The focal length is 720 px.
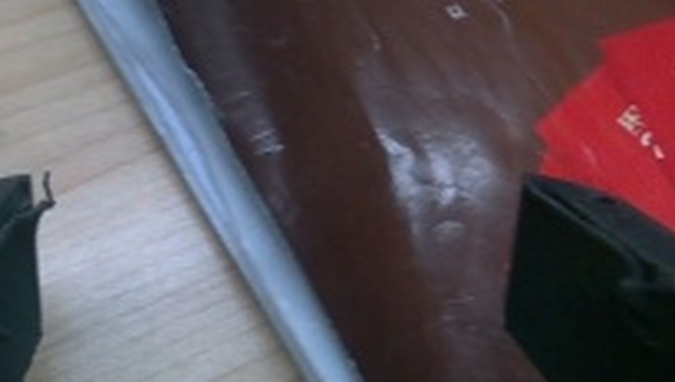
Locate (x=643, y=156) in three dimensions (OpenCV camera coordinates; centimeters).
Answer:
(6.2, -0.7, 16.2)

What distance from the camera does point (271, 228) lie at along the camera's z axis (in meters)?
0.14

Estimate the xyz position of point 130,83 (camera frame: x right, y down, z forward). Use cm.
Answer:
(-4.2, -2.2, 14.0)

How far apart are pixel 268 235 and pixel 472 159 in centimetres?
4.4

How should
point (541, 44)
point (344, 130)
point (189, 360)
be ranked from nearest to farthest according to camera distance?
point (189, 360) → point (344, 130) → point (541, 44)

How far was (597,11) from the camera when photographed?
176mm

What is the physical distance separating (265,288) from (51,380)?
0.135 feet

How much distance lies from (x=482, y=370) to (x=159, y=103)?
0.08 m

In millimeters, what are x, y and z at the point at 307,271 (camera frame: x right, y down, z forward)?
(-6, 15, 135)

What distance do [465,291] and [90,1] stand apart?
0.10 meters

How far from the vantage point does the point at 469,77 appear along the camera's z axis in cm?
15.7

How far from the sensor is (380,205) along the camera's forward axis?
0.14 meters

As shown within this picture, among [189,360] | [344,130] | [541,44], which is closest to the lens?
[189,360]

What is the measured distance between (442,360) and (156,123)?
0.228 feet

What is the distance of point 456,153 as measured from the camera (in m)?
0.15

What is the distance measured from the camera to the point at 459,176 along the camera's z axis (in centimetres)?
14.7

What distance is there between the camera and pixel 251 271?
0.434 feet

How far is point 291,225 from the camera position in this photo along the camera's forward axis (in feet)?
0.45

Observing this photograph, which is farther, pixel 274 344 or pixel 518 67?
pixel 518 67

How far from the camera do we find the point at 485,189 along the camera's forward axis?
0.483ft

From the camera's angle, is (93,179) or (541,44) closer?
(93,179)
